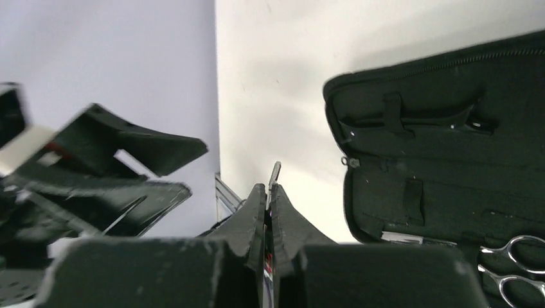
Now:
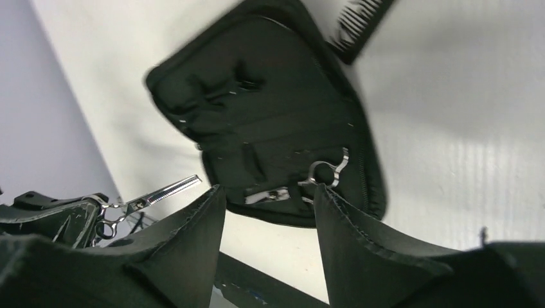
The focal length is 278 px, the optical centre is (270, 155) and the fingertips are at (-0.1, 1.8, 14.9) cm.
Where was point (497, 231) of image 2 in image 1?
out of view
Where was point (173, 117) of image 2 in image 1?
[344, 127]
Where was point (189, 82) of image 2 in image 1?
[387, 99]
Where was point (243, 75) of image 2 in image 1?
[475, 111]
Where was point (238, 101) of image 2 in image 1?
[434, 134]
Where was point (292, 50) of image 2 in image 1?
out of view
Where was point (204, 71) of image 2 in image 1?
[414, 93]
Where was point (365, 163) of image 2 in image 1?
out of view
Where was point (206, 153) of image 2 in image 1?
[352, 170]
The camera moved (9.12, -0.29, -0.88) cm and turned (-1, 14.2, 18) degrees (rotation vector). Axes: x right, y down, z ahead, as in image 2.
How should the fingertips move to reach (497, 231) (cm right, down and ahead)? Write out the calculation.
Same point in image 1: out of view, so can't triangulate
Depth by eye: about 17.0 cm
Right of the camera: about 14.2 cm
Down from the camera: about 4.8 cm
From the fingertips = (right, down, depth) - fingertips = (14.2, 4.8, 17.0) - (-0.1, 1.8, 14.9) = (14.3, 3.0, 2.1) cm
Between the fingers? no
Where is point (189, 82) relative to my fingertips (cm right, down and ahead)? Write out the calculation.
Same point in image 1: (387, 99)
Lens distortion: small
Without the rotation = (387, 99) rotated by (1, -14.2, -18) degrees = (292, 76)
Parallax in x = 292 - 189 = 103 px
Pixels from centre = 292 - 270 = 22 px
Depth = (focal length * move right - pixels from centre * move ahead) / parallax = (278 * 9.12 - 22 * (-0.88)) / 103 = (2535.36 - (-19.36)) / 103 = 2554.72 / 103 = 24.8 cm
Right of the camera = (x - centre x) * depth / focal length = (189 - 270) * 24.8 / 278 = -7.2 cm
Down from the camera = (y - centre y) * depth / focal length = (82 - 155) * 24.8 / 278 = -6.5 cm
From the fingertips = (right, down, depth) - fingertips = (-7.2, -6.5, 24.8) - (-0.1, 1.8, 14.9) = (-7.1, -8.3, 9.9) cm
Between the fingers? no
